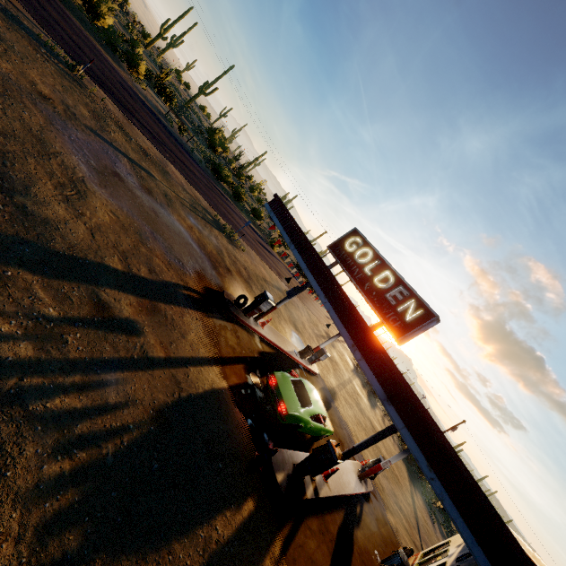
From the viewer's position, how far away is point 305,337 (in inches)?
971

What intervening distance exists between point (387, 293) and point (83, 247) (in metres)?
9.50

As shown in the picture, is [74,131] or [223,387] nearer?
[223,387]

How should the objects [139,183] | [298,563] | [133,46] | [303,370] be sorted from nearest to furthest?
[298,563] < [139,183] < [303,370] < [133,46]

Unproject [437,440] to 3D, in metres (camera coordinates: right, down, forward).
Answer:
(3.25, 3.32, 6.05)

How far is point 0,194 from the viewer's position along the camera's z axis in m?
5.99

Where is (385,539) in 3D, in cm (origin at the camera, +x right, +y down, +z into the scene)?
(487, 1221, 1371)

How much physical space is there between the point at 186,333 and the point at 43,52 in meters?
13.1

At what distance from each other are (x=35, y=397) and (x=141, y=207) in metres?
8.75

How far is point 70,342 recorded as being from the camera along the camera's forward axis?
543 cm

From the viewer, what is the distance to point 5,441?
12.4 ft

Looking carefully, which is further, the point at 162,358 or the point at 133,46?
the point at 133,46

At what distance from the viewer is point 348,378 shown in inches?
1228

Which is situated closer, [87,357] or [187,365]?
[87,357]

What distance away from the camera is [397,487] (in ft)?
74.0

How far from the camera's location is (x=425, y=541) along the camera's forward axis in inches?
800

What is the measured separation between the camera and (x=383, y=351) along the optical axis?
294 inches

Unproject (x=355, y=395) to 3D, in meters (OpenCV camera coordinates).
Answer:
(7.45, 11.49, 29.46)

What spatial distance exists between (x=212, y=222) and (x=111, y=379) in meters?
15.0

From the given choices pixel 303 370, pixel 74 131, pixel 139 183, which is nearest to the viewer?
pixel 74 131

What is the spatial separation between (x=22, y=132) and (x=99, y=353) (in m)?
6.79

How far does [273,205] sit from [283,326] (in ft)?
32.3

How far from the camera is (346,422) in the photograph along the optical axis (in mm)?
20765
